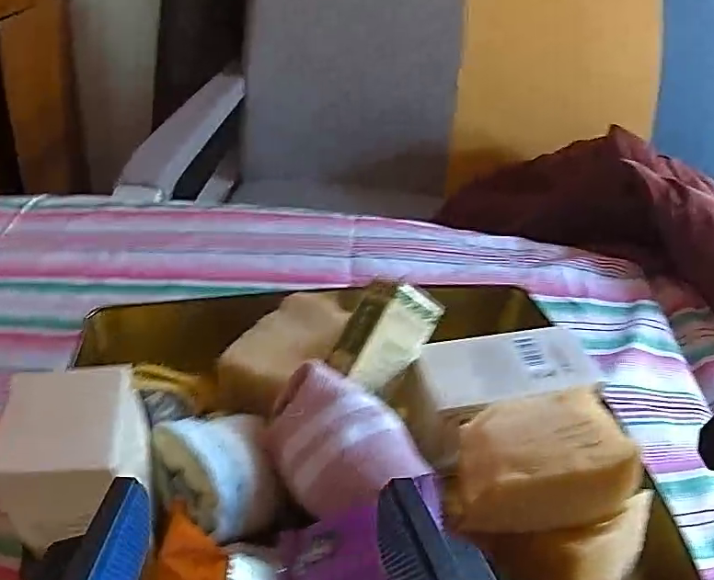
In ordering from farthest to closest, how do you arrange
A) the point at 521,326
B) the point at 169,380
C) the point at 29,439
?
the point at 521,326 → the point at 169,380 → the point at 29,439

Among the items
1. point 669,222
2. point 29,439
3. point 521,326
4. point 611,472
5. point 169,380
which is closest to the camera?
point 29,439

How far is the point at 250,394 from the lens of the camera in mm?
251

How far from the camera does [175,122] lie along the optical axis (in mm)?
700

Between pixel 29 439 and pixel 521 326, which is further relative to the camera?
pixel 521 326

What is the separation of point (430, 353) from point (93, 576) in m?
0.209

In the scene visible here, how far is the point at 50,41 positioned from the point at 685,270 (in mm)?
1139

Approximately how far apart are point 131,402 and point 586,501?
6.54 inches

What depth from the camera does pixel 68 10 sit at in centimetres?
99.4

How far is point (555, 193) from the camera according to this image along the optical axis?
558mm

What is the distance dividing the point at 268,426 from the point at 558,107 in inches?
32.56

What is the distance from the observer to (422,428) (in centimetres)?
24.4

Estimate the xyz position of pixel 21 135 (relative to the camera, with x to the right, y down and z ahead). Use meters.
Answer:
(-0.609, -0.304, 0.891)

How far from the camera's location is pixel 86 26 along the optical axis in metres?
1.045

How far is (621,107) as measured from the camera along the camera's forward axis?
864 millimetres

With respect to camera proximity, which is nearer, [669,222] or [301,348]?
[301,348]

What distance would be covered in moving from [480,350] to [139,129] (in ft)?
3.687

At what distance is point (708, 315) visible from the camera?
1.401ft

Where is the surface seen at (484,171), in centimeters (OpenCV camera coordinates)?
(21.8, -20.0, 92.7)

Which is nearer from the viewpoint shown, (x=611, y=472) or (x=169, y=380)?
(x=611, y=472)

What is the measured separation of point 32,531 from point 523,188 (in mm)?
638

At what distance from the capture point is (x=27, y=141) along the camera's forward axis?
35.89 inches

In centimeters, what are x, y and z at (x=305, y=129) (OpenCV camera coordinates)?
(-8.0, -27.0, 92.1)
